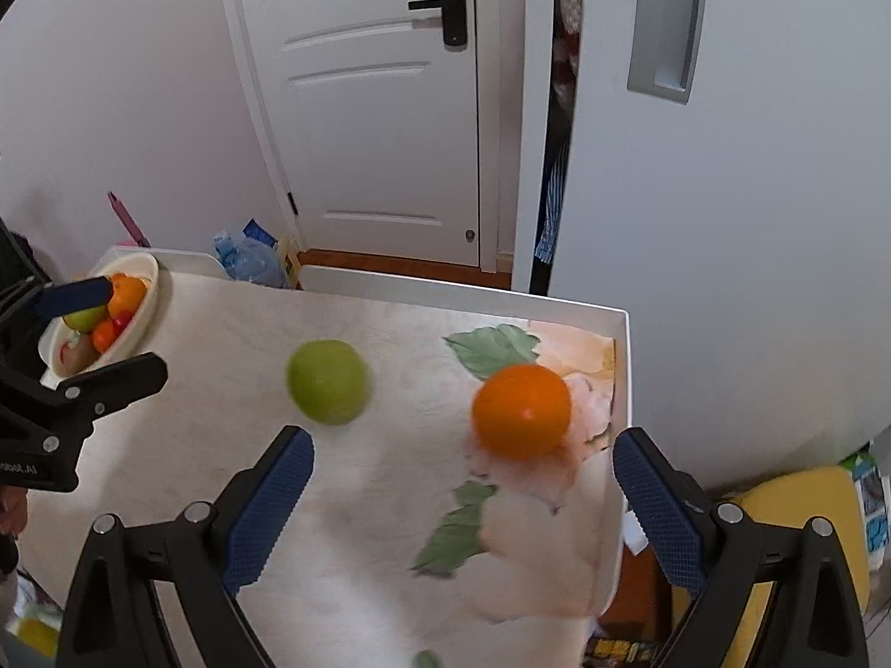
> Is the 1 inch finger gap wide enough to fit the orange at (522, 408)?
No.
> In terms of the image's left and right, which way does the bowl at (141, 266) go to reach the green fruit at (327, 372)?
Right.
> vertically in the picture, does the orange at (522, 408) go down or up to reach the bowl at (141, 266)?
Up.
> Along the horizontal axis of the image, is the green fruit at (327, 372) left or right of the orange at (522, 408)?
Left.
> Is the bowl at (141, 266) a place that the orange at (522, 408) reaches by moving closer to the camera or farther from the camera?
Farther.
> In screen terms, is the green fruit at (327, 372) up or down from the bowl at (141, 266)?
Down.
> Does the green fruit at (327, 372) have to move farther from or closer to the camera to get to the bowl at (141, 266)?
Farther.
